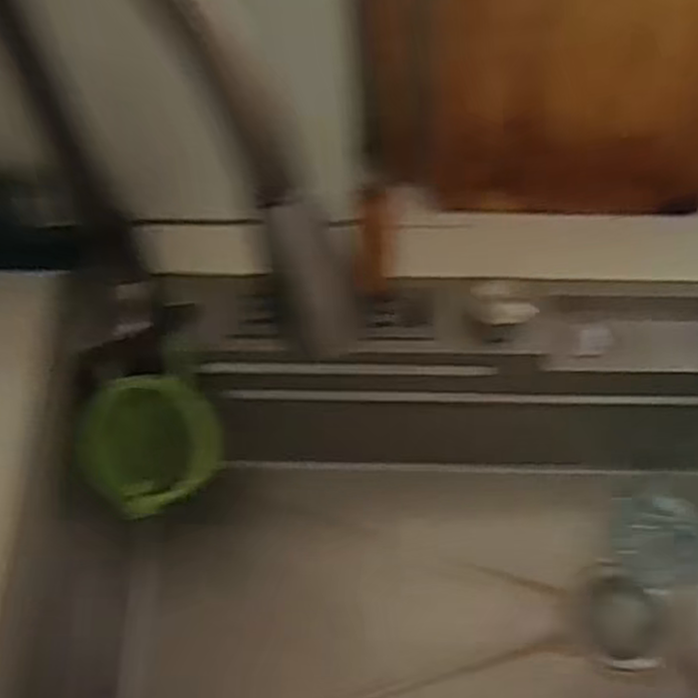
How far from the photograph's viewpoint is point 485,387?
0.676 metres

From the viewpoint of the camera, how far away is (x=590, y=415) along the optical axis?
686 millimetres

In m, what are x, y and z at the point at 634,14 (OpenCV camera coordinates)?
(0.202, -0.222, 0.563)

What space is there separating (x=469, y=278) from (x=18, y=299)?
0.460m

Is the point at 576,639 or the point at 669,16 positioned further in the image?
the point at 576,639

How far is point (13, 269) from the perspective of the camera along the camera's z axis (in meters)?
0.788

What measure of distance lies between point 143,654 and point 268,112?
1.631 ft

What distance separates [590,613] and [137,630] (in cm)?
44.2

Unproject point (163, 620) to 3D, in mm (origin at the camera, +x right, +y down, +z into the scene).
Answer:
(-173, 255, 651)

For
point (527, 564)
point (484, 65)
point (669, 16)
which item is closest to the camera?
point (669, 16)

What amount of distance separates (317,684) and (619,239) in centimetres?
49.8

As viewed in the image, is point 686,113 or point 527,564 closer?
point 686,113

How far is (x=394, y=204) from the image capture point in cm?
59.9

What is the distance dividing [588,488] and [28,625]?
508mm

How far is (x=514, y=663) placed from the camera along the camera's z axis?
2.185 feet

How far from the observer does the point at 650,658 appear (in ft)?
2.078

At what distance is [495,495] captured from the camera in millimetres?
698

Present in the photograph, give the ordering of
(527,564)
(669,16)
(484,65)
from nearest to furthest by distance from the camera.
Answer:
(669,16), (484,65), (527,564)

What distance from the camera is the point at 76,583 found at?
67.8cm

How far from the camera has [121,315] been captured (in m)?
0.607

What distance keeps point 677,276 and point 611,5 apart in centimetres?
21.4

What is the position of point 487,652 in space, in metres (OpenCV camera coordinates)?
(0.140, 0.306, 0.672)
